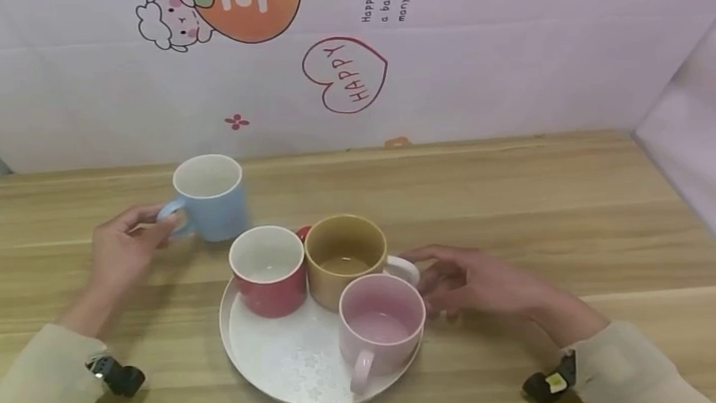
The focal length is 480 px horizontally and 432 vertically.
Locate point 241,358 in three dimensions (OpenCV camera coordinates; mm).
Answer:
(-125, 188, 502)

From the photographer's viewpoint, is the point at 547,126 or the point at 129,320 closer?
the point at 129,320

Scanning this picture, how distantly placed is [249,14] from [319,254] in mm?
322

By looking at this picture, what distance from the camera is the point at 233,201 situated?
57.1 cm

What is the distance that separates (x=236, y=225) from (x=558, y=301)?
14.34 inches

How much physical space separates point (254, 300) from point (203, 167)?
17.9cm

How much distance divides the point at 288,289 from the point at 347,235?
9.3 centimetres

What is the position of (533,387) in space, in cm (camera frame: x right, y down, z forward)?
(16.8, 20.2, 49.8)

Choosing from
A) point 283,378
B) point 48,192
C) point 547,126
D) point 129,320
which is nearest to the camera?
point 283,378

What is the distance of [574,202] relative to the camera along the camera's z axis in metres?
0.701

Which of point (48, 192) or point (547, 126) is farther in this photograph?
point (547, 126)

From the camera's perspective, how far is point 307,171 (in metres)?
0.716

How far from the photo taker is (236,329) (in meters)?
0.531

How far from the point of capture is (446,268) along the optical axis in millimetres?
565

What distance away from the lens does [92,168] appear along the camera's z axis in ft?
2.397

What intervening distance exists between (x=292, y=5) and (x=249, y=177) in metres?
0.280

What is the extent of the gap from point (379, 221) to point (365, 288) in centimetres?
19.8

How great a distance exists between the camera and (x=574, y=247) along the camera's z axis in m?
0.653

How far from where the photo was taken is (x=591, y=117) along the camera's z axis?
0.781m

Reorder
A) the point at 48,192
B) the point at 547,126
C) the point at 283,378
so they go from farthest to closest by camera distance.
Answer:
1. the point at 547,126
2. the point at 48,192
3. the point at 283,378

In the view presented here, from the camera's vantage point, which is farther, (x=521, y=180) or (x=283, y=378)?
(x=521, y=180)

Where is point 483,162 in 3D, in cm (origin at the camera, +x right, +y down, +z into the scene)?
(18.5, -6.5, 74.9)

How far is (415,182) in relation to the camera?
27.89 inches
